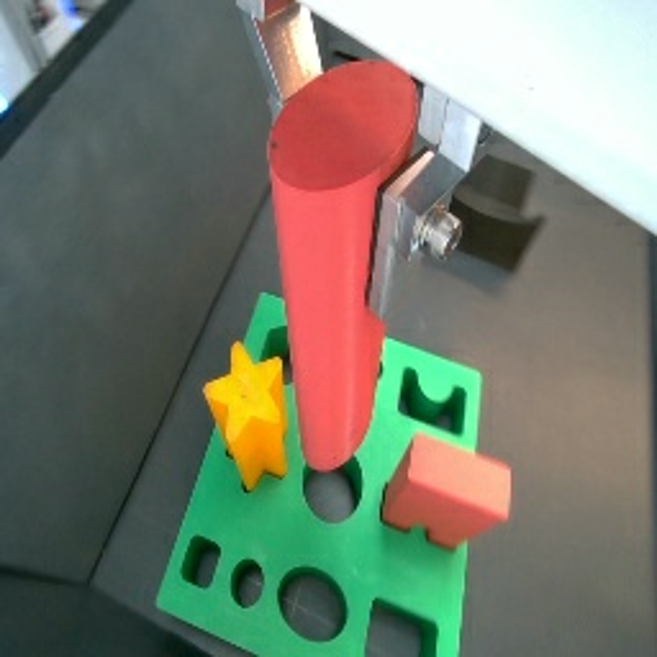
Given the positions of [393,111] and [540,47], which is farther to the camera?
[393,111]

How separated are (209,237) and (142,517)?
0.233m

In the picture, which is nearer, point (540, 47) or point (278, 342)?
point (540, 47)

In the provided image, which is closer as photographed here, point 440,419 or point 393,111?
point 393,111

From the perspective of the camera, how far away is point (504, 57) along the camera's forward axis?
0.071 metres

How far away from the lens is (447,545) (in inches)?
12.72

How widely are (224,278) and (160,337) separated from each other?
96 millimetres

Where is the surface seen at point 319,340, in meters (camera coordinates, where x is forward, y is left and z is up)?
(0.153, 0.001, -0.002)

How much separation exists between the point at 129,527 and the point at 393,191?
37.1 centimetres

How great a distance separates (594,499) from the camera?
0.398 meters

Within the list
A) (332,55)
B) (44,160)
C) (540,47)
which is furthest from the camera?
(332,55)

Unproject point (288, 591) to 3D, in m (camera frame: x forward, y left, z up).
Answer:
(0.357, 0.029, -0.175)

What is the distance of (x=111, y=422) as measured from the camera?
374 mm

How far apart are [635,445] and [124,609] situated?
1.693 ft

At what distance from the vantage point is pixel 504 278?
0.498 metres

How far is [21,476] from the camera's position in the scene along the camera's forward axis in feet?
1.050

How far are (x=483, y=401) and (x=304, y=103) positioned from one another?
1.225 feet

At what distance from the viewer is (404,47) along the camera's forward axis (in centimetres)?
8.2

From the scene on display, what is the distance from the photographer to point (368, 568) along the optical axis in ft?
1.055

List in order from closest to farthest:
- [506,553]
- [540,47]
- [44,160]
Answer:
[540,47] < [44,160] < [506,553]

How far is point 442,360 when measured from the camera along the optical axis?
1.297ft

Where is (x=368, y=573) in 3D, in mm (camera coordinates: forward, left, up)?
(320, -38, -145)

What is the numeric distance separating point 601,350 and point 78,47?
0.611 m
